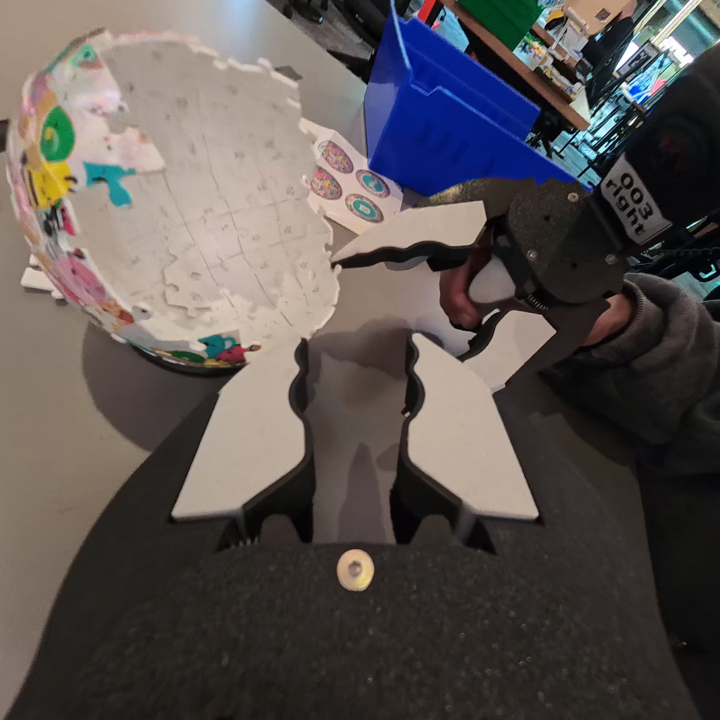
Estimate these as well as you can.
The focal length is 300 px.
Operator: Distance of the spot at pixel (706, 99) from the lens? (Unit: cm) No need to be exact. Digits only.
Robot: 9
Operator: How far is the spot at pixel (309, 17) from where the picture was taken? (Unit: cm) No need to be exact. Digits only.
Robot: 230
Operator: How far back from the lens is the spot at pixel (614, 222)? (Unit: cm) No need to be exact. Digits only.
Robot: 16
